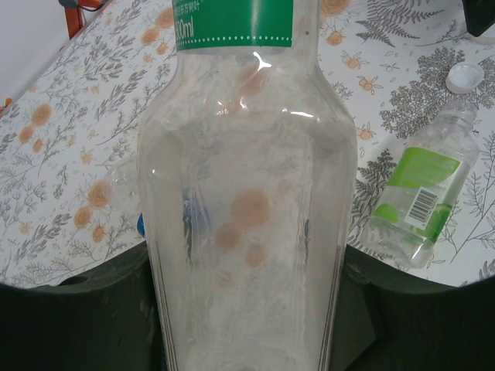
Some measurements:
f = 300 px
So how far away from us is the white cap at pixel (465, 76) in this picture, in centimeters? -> It's roughly 31.7 centimeters from the lens.
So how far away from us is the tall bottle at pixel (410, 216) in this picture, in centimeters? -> It's roughly 25.3 centimeters from the lens.
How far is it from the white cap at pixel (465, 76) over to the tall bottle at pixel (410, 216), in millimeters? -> That's roughly 181 millimeters.
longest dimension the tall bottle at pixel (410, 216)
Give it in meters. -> around 0.160 meters
